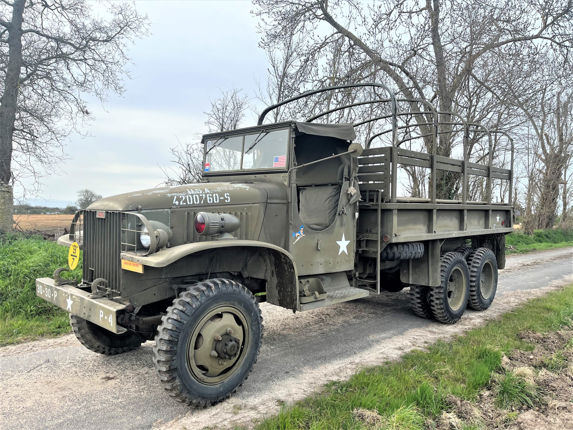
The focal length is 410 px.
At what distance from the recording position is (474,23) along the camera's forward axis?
11.5 metres

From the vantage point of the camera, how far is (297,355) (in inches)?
176

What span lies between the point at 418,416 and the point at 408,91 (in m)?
10.8

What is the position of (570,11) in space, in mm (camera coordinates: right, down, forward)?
(7720, -5533, 11227)

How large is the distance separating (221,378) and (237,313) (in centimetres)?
53

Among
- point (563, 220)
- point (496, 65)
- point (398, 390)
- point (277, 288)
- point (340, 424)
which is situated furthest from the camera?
point (563, 220)

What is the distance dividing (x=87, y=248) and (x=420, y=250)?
405 centimetres

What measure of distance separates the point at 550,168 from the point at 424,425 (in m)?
22.0

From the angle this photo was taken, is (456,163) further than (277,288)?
Yes

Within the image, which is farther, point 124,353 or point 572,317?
point 572,317

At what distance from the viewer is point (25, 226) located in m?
9.88

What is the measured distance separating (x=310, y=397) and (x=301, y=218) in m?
2.02

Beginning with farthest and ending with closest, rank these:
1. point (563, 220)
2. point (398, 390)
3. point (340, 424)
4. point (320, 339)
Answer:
point (563, 220)
point (320, 339)
point (398, 390)
point (340, 424)

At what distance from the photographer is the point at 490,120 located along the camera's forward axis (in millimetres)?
12336

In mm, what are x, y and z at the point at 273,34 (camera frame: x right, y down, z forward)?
(-357, -4847, 11117)

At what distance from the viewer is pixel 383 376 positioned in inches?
149

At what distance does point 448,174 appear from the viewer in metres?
11.3

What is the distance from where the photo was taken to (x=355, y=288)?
5.02 m

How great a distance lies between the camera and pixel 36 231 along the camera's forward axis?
9.53 meters

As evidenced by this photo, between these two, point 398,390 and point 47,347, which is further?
point 47,347

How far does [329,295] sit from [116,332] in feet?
7.56

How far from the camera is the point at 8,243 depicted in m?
8.05

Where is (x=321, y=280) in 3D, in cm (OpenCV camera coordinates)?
(41, 77, 486)
